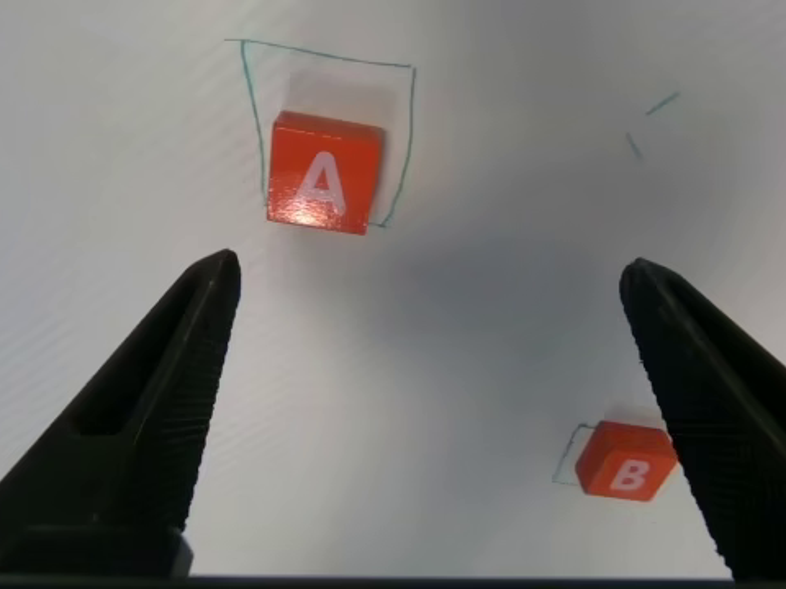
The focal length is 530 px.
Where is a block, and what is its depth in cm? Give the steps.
Location: (326, 149)
Edge pixels: (270, 164), (377, 181)
Apparent size = sqrt((377 - 270)**2 + (181 - 164)**2) = 108 px
Real size ~ 3.0 cm
Distance = focal length * real size / apparent size = 530 * 3.0 / 108 = 14.7 cm
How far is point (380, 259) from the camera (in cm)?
17.9
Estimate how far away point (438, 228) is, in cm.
17.3
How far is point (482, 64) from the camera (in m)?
0.15
